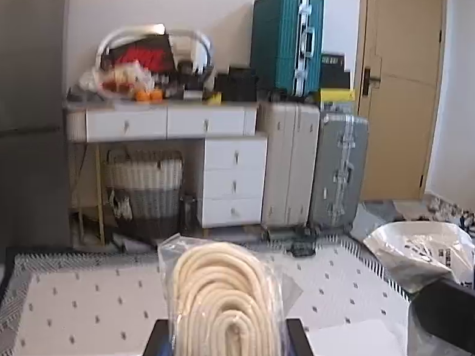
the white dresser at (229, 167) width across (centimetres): 37
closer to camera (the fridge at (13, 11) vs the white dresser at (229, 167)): fridge
